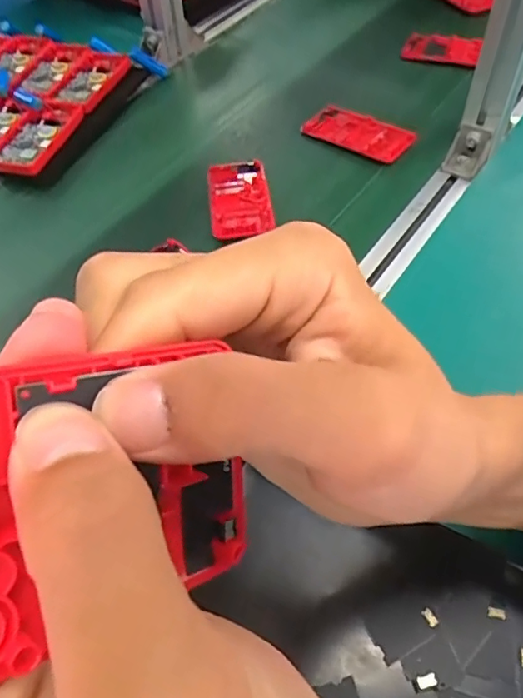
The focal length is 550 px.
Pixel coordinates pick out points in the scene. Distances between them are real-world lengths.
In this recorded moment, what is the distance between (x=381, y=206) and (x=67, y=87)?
422mm

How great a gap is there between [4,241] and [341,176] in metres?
0.385

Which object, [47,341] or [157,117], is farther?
[157,117]

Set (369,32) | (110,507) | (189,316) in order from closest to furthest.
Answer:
(110,507) → (189,316) → (369,32)

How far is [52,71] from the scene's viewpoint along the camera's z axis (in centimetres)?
72.0

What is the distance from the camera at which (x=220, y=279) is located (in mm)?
134

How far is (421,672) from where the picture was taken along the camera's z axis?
0.309 meters

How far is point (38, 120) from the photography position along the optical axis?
64.4 centimetres

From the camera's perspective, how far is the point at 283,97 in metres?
0.685

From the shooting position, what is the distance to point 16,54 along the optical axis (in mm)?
752

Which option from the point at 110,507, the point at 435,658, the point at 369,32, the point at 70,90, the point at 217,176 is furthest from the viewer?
the point at 369,32

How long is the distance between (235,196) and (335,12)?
1.858 feet

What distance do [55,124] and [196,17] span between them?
60.5 centimetres

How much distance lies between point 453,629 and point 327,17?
958 mm

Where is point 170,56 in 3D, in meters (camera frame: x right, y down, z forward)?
(-0.127, -0.407, 0.764)

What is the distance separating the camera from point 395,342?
0.474ft

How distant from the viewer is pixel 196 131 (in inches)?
31.02

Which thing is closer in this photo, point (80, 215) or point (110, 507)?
point (110, 507)

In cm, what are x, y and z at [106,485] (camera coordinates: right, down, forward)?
(-2.6, 2.3, 9.1)

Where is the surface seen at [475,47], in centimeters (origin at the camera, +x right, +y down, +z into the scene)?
(27.9, -39.2, 71.5)

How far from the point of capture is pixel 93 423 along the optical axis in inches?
4.30

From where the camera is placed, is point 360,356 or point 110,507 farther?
point 360,356

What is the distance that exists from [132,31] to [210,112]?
17.2 cm
